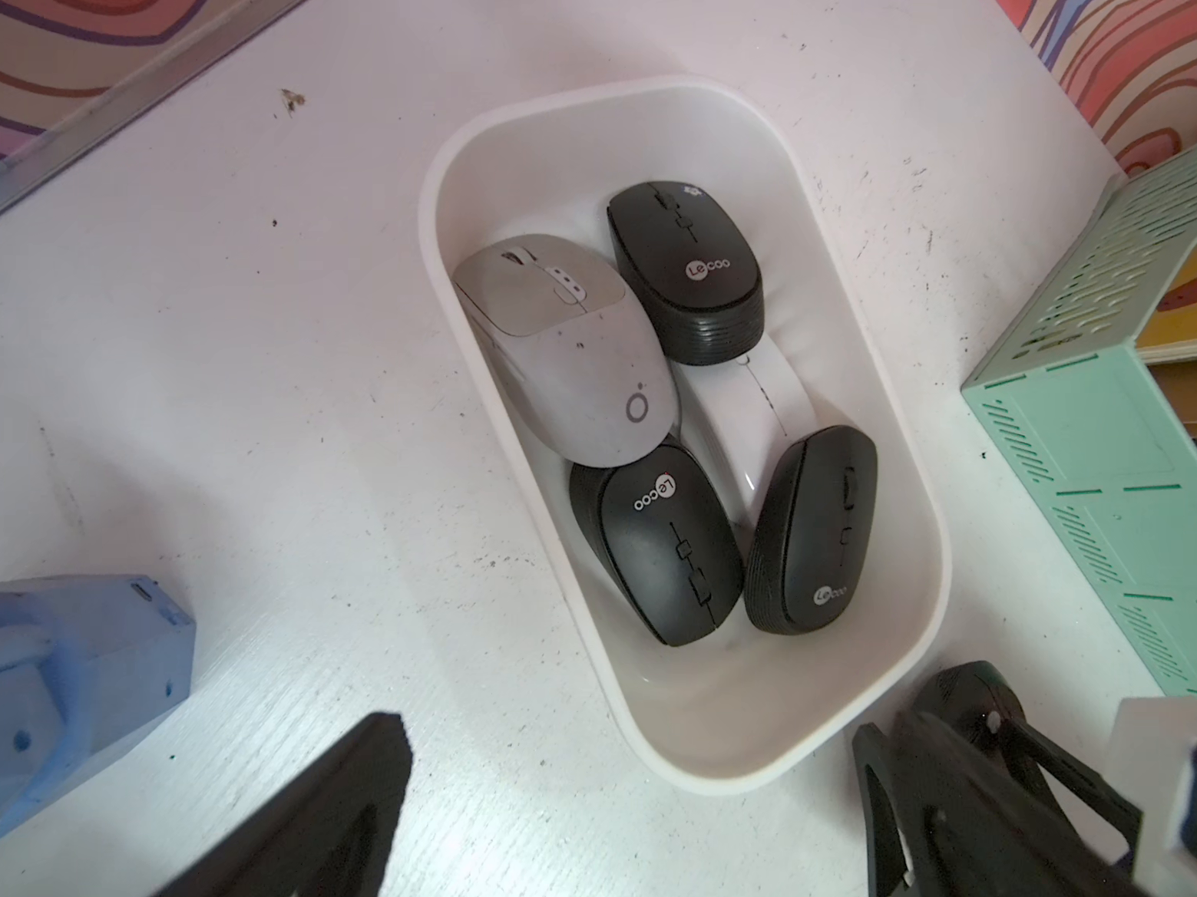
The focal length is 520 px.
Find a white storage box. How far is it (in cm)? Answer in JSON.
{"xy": [517, 186], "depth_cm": 22.1}
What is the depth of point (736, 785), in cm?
18.2
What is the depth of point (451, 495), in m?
0.224
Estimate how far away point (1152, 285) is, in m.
0.273
